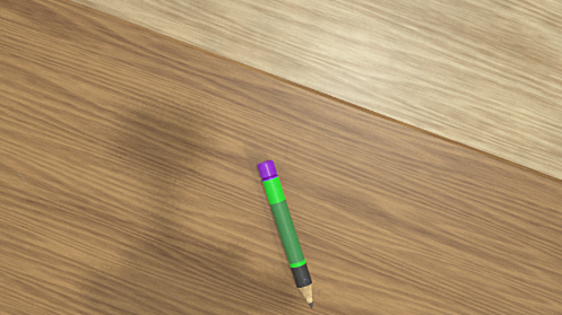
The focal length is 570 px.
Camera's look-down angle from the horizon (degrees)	84
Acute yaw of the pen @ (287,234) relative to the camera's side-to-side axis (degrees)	72
